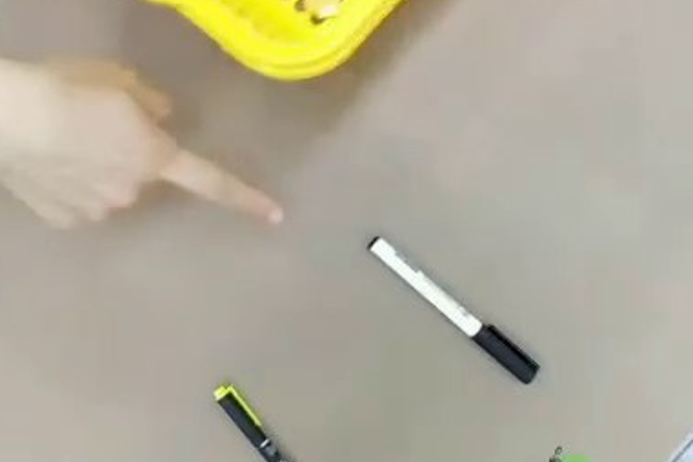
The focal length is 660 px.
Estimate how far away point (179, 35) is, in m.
0.415
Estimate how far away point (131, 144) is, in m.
0.329
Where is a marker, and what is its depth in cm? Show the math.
Position in the image: (490, 339)
Opposite edges: (373, 238), (533, 376)
Size in the image = √((533 - 373)² + (376 - 238)²) = 211 px
Physical size ≈ 13.6 cm
Depth = focal length · physical size / size in the image = 660 · 13.6 / 211 = 42.5 cm
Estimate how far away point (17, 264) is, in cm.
44.7
